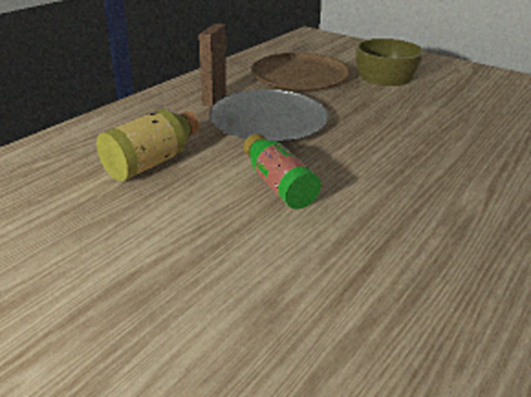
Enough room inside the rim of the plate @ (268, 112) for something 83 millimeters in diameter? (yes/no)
yes
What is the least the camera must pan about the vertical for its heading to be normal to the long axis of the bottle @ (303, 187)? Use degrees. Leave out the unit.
62
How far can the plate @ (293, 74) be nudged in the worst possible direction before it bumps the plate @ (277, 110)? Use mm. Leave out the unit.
16
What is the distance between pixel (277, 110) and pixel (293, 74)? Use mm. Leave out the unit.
149
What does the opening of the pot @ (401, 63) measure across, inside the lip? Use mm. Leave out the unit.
98
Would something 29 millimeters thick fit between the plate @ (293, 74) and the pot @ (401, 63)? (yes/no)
no
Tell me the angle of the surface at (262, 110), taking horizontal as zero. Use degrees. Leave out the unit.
0
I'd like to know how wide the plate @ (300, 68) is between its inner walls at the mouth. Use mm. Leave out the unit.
160
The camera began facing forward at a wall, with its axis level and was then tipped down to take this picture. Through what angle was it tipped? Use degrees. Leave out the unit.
35
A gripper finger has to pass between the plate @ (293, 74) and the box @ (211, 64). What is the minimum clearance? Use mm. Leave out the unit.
60
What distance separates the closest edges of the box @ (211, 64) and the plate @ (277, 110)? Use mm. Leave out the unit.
9
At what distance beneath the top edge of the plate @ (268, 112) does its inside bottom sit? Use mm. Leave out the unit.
9
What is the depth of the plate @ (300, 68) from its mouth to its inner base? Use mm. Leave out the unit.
10
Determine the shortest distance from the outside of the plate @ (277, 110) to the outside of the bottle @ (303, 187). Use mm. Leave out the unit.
22
